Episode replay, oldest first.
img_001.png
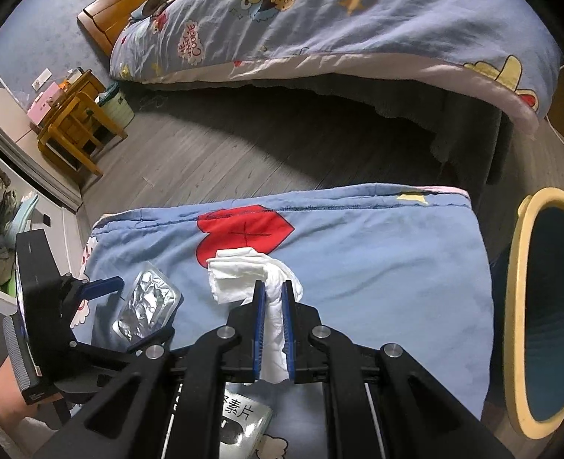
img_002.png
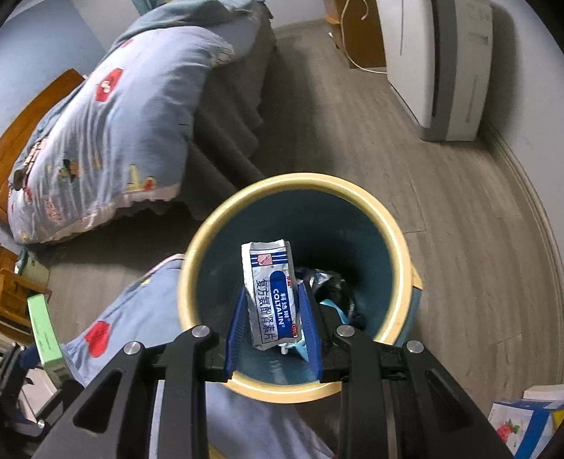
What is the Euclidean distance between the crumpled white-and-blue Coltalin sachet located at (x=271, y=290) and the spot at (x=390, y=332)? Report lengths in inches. My estimate is 4.9 inches.
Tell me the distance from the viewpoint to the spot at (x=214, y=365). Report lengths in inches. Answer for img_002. About 2.4 inches.
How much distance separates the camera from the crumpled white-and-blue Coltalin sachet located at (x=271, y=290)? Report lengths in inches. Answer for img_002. Maybe 4.5 inches.
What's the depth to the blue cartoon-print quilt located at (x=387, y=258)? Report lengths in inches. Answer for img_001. Depth: 6.3 inches.
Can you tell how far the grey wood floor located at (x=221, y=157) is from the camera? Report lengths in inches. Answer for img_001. 24.6 inches from the camera.
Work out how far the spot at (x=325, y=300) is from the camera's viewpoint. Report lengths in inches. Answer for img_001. Roughly 6.4 inches.
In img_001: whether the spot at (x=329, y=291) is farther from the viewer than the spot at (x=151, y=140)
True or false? False.
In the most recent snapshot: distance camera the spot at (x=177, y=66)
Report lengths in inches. Roughly 8.8 inches from the viewpoint.
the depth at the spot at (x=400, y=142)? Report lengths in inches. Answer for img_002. 23.9 inches, roughly.
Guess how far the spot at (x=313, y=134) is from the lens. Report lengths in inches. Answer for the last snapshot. It's roughly 28.6 inches from the lens.
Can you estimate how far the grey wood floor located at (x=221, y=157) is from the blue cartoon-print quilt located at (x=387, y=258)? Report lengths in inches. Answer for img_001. They're about 22.8 inches apart.
